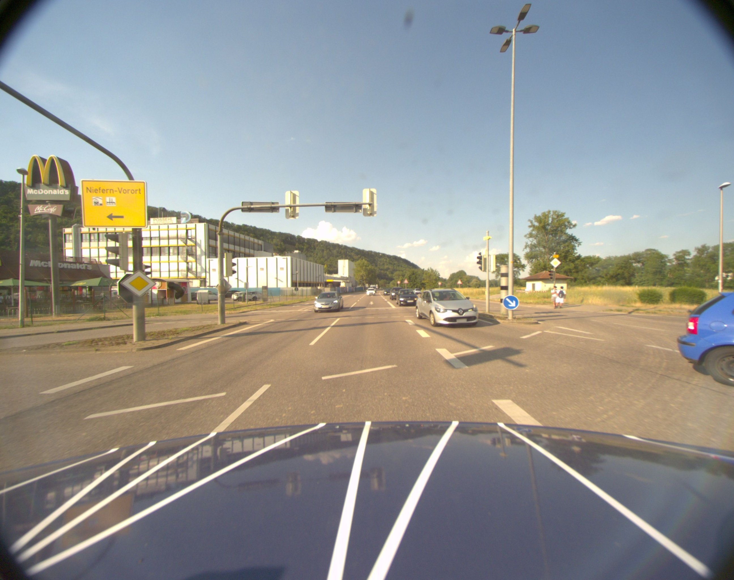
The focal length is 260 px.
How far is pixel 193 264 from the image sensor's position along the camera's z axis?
63270 mm

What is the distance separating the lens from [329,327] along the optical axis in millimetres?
11444

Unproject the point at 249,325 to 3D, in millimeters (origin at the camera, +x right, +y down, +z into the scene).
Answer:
(-6050, 1643, 13143)

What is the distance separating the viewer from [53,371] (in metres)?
5.93

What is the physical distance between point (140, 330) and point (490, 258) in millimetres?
18080

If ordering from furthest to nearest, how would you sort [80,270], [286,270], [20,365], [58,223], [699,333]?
[286,270], [80,270], [58,223], [20,365], [699,333]

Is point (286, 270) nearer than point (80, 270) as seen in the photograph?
No

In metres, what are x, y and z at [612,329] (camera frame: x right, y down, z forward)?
(9.73, 1.46, 10.27)

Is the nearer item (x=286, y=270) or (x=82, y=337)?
(x=82, y=337)

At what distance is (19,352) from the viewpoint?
7823mm

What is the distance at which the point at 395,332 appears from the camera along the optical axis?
31.6ft

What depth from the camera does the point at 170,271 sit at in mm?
64321

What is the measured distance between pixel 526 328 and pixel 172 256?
7798 cm

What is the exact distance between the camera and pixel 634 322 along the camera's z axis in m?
12.4

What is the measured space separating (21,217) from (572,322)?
1092 inches

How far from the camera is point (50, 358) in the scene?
7.09 m

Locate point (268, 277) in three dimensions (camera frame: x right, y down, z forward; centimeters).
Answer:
(-2359, -367, 6108)

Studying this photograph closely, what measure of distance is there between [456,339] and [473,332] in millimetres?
1374

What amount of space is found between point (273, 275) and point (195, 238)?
22231 mm

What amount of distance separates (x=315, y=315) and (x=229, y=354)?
9.69 metres

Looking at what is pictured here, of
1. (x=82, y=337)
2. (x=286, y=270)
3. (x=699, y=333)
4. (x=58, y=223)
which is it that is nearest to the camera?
(x=699, y=333)

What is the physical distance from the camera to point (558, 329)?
995 cm

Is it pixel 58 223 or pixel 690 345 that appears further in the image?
pixel 58 223
